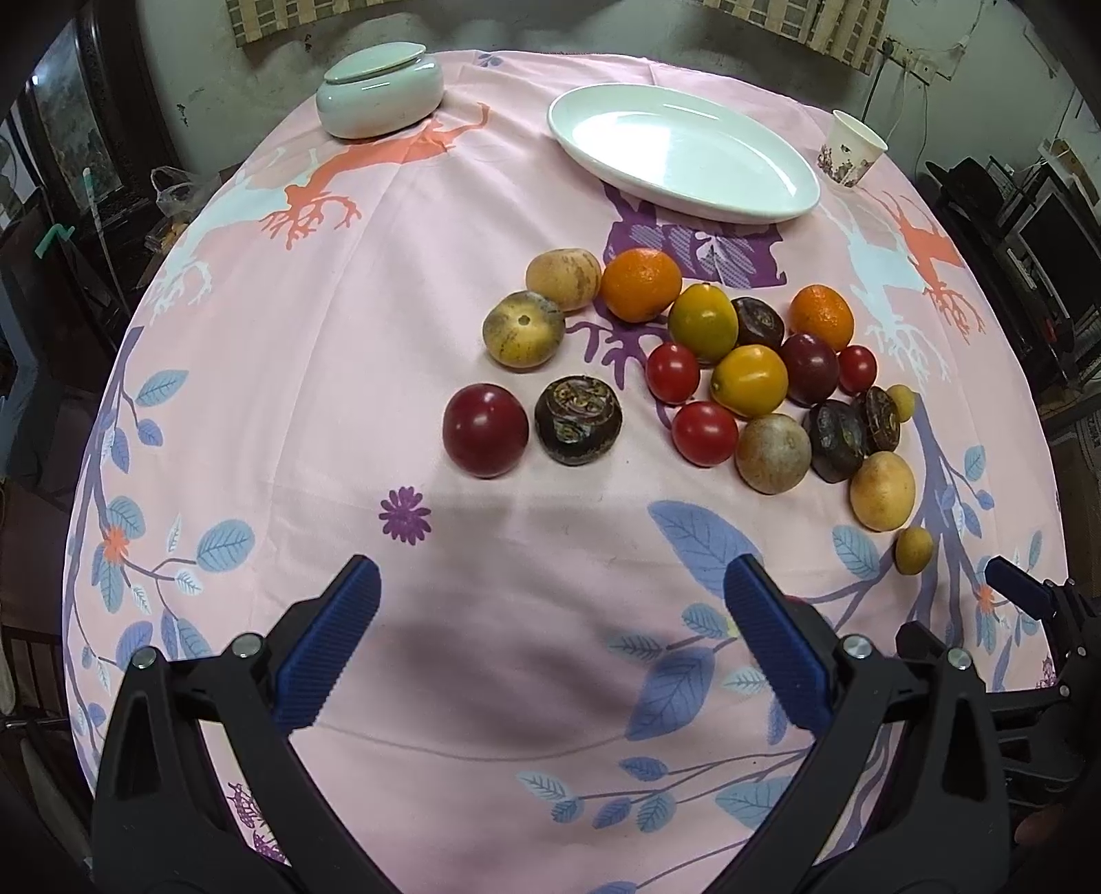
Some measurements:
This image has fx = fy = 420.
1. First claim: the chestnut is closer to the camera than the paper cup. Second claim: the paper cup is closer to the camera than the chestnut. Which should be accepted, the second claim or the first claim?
the first claim
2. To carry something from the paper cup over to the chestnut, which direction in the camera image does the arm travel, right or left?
left
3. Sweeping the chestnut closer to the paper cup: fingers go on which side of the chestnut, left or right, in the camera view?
left
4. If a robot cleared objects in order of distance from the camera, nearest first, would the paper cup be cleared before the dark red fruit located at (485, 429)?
no
